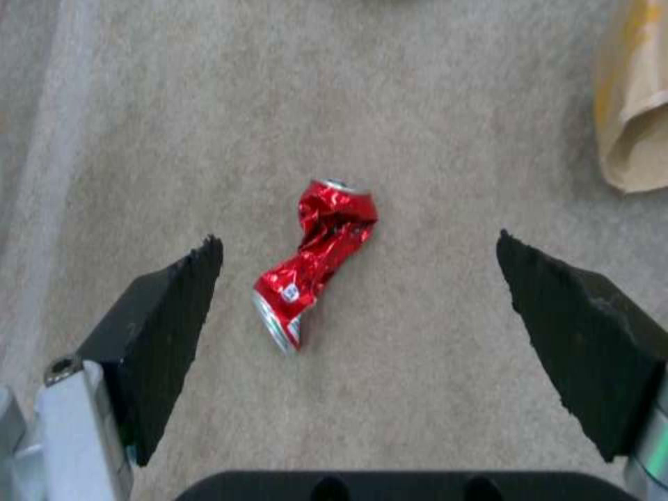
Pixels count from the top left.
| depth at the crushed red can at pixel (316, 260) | 0.262 m |
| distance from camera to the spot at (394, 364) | 0.261 m |
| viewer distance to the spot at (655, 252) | 0.222 m |
